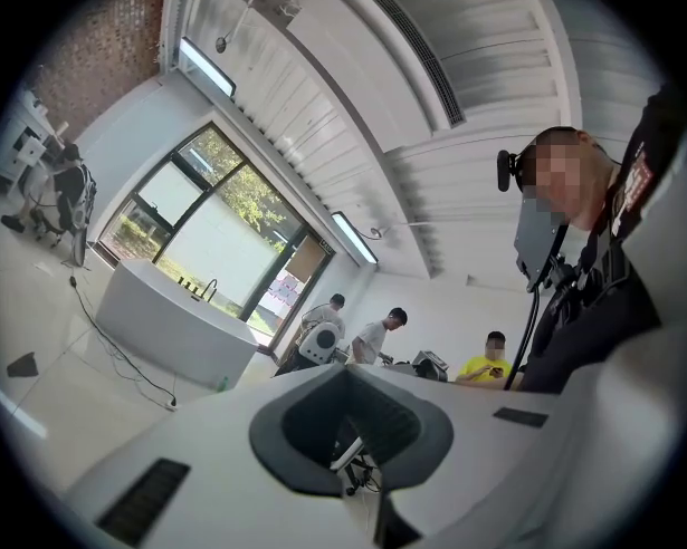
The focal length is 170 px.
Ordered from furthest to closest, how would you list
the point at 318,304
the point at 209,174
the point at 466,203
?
the point at 318,304 → the point at 209,174 → the point at 466,203

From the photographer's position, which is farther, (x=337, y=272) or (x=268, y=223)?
(x=337, y=272)

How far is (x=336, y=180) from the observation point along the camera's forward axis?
12.110 feet

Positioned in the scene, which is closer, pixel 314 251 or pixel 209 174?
pixel 209 174

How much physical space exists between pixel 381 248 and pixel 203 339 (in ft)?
15.890

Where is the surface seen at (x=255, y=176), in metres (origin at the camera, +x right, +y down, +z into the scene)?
(-2.446, -2.696, 3.977)

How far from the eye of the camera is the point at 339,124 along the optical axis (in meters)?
2.411

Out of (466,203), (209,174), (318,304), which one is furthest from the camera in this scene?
(318,304)

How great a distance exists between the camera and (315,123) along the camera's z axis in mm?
2569

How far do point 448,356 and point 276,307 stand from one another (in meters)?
4.887

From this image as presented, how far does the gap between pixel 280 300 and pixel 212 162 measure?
14.102 ft

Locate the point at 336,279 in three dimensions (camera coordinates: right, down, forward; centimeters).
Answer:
(-23.2, 17.3, 579.1)

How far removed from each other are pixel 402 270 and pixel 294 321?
394.1 cm

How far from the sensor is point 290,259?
5.057 meters

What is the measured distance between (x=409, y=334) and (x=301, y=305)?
135.43 inches

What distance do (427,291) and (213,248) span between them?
19.366 ft

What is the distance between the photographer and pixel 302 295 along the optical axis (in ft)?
17.679

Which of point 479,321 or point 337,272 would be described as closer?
point 479,321

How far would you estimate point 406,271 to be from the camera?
5382 mm

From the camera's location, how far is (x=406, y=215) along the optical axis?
10.653ft

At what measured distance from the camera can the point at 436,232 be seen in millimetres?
3492

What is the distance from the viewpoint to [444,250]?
3808mm

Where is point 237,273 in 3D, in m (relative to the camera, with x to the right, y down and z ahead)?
(-2.815, -0.018, 4.059)
